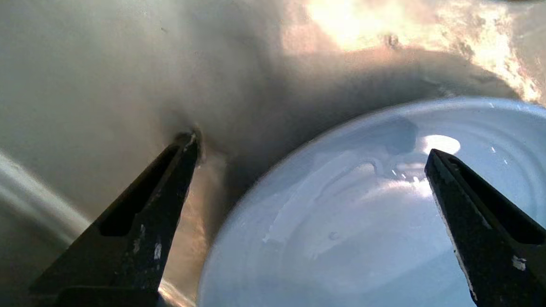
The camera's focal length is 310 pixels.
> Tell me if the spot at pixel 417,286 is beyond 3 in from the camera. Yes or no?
yes
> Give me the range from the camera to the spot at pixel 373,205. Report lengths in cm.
Roughly 14.1 cm.
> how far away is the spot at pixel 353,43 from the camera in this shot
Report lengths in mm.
113 mm.
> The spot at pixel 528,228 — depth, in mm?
Close to 79 mm.
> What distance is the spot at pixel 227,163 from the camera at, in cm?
13.0 cm or so.
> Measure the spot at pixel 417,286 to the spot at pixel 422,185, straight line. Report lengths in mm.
Just about 65 mm.
